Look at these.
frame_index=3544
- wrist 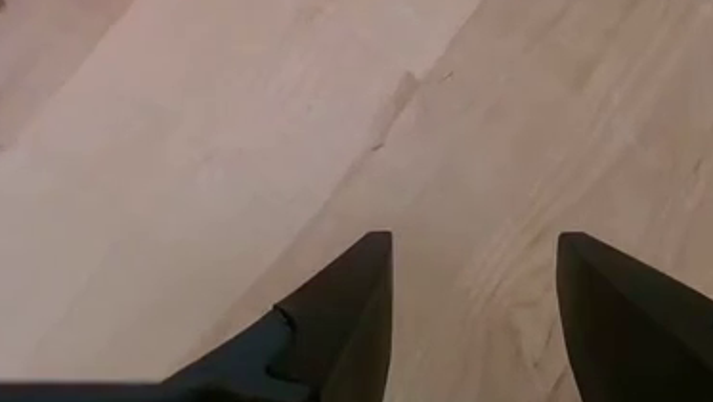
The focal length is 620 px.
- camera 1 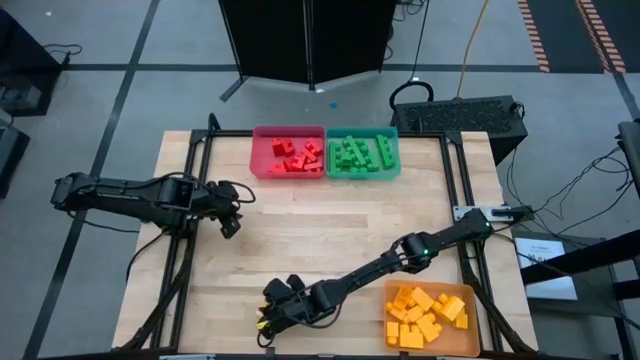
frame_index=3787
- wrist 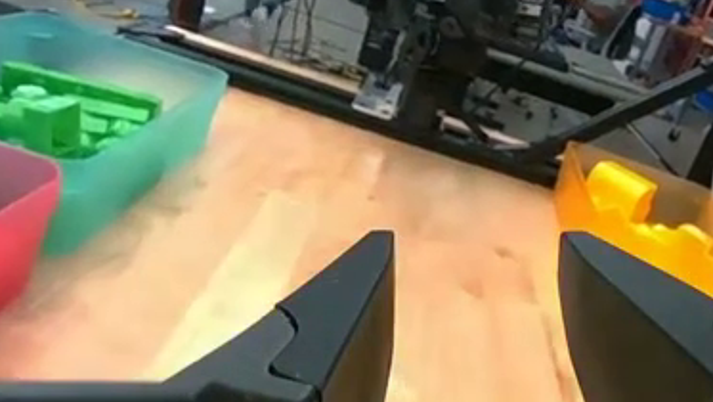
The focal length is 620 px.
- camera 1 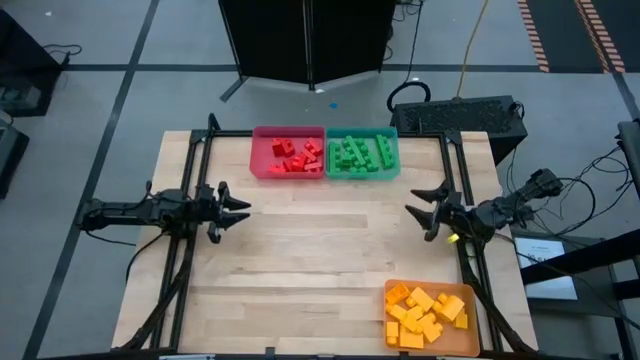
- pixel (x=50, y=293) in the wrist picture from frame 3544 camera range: 21 cm
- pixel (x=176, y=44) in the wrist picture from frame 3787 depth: 81 cm
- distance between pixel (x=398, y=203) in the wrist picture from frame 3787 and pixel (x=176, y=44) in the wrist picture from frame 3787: 40 cm
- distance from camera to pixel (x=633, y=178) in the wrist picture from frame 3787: 65 cm
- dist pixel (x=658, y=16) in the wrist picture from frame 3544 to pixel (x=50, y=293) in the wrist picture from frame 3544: 23 cm
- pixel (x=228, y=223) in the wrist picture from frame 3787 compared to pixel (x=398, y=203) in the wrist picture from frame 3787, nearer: Pixel (x=228, y=223) in the wrist picture from frame 3787
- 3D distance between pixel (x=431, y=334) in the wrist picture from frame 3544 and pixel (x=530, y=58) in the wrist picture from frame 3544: 10 cm
